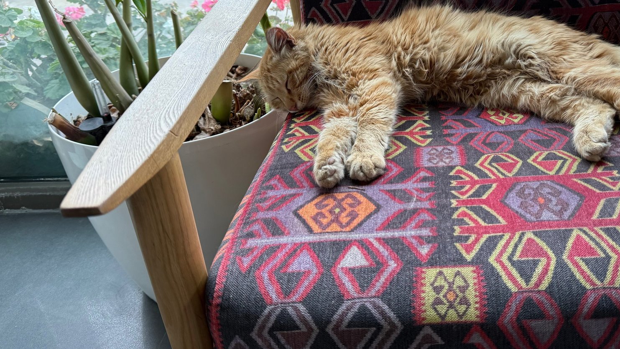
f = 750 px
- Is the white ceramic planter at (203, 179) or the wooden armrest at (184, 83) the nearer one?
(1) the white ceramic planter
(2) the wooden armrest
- 2
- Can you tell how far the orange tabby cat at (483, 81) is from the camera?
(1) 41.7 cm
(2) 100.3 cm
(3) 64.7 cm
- 2
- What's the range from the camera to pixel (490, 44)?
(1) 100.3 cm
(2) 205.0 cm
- 1
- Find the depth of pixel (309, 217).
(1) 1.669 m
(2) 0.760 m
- 2
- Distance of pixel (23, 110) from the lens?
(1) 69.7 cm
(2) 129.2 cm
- 2
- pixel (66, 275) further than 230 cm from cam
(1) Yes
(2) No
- 2
